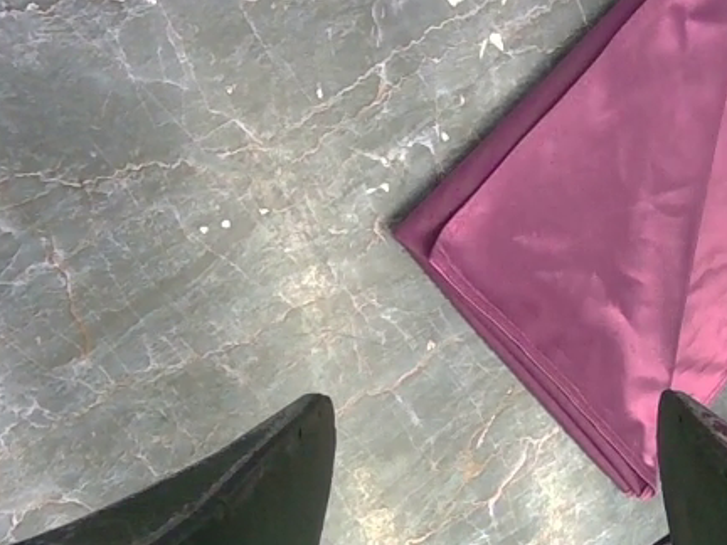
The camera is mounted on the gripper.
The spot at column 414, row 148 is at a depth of 284 mm.
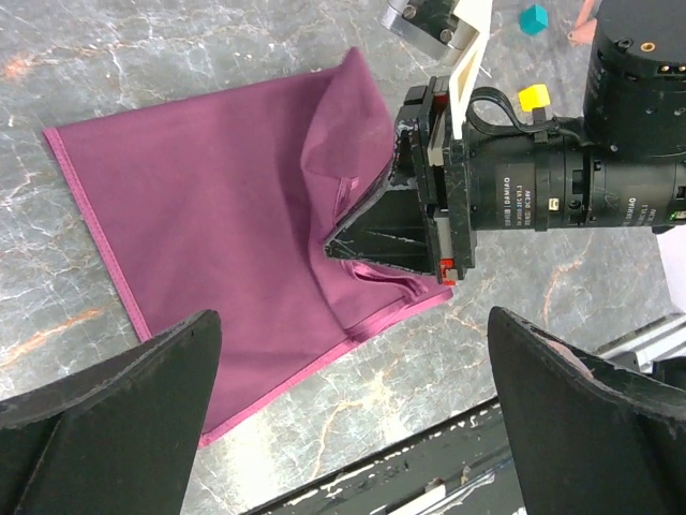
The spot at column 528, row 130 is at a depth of 231 mm.
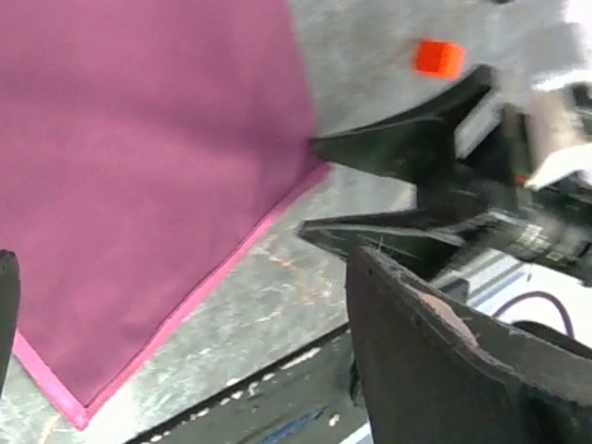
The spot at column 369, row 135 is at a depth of 436 mm.
